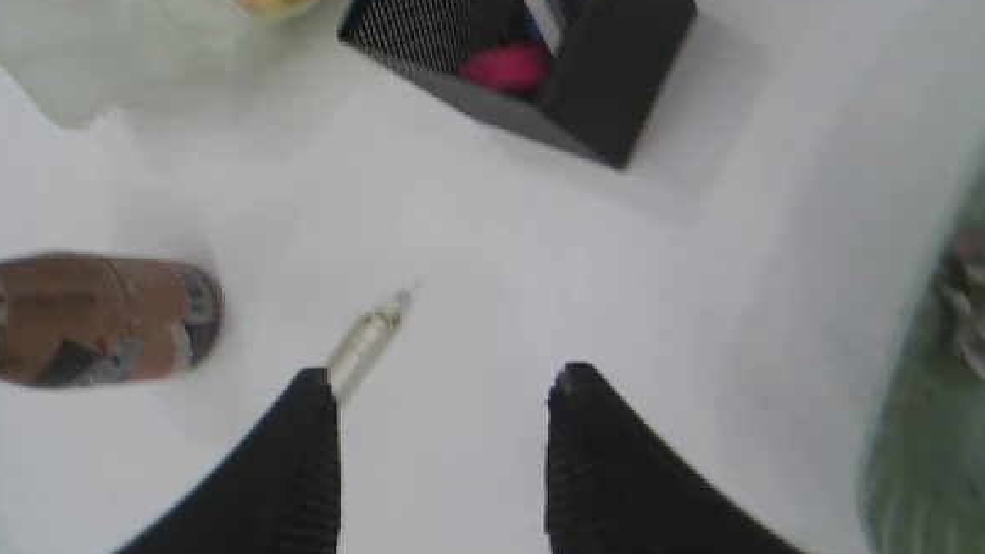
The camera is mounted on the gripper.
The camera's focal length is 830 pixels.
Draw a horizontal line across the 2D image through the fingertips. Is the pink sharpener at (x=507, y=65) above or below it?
above
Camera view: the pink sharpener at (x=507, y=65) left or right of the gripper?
right
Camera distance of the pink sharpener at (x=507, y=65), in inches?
11.8 in
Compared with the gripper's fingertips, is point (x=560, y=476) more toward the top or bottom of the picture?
bottom
